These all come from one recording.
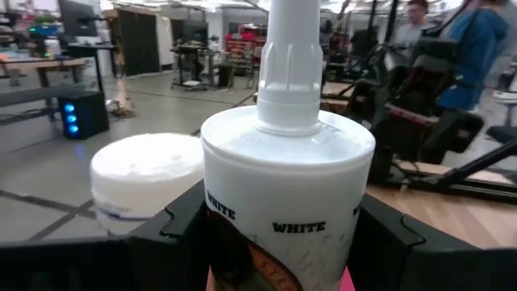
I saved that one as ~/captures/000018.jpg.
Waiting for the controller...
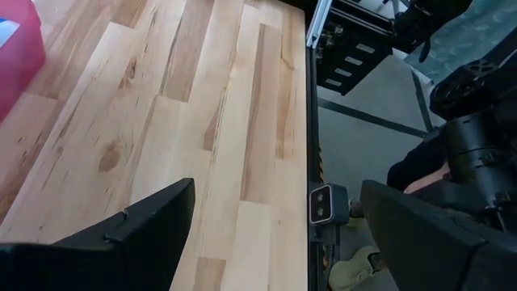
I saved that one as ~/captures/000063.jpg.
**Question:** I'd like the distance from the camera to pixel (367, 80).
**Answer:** approximately 202.5 cm

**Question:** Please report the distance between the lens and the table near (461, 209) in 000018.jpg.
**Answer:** approximately 58.2 cm

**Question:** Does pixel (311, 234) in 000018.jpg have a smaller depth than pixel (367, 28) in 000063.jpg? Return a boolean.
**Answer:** true

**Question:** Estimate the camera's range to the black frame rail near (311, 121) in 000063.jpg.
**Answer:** approximately 43.1 cm

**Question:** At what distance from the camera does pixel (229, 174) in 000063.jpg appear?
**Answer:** approximately 34.2 cm

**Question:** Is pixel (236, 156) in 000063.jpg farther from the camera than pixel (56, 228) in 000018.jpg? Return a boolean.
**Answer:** false

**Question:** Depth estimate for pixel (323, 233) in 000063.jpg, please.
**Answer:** approximately 32.9 cm

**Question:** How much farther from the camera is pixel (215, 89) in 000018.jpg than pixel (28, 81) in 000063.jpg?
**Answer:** 550.9 cm

